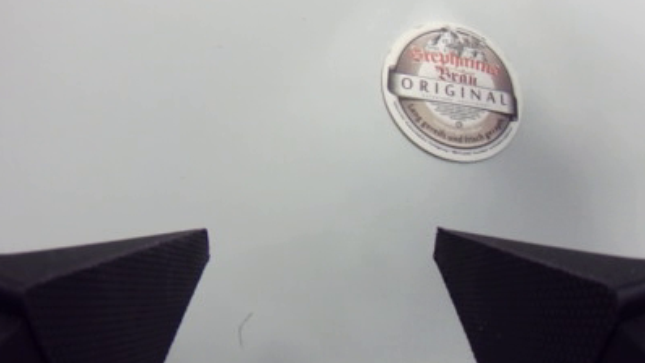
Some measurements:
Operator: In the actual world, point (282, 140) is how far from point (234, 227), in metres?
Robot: 0.060 metres
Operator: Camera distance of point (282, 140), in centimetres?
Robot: 22.0 centimetres
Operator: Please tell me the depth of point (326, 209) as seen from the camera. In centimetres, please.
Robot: 21.3 centimetres
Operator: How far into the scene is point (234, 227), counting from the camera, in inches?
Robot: 8.3 inches
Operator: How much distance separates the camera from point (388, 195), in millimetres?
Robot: 215 millimetres
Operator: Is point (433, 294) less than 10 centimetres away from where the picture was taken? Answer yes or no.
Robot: no
